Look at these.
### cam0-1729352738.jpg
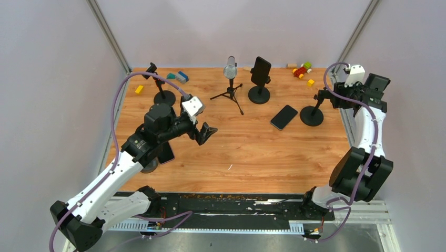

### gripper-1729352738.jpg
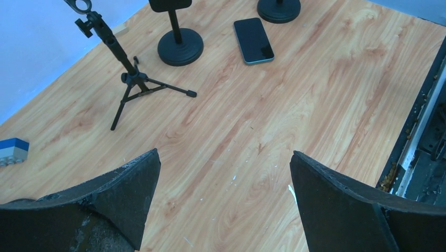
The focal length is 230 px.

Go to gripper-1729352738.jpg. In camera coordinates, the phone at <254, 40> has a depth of 54.6 cm.
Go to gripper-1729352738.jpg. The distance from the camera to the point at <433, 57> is 50.2 cm.
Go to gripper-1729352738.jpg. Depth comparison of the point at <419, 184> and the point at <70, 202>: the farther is the point at <419, 184>.
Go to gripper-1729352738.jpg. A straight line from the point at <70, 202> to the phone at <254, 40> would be 54.6 cm long.
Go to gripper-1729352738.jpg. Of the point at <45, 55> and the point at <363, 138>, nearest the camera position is the point at <363, 138>.
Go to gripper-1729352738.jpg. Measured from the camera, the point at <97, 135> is 47.2 cm away.
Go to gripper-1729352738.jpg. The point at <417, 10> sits 58.7 cm from the camera.
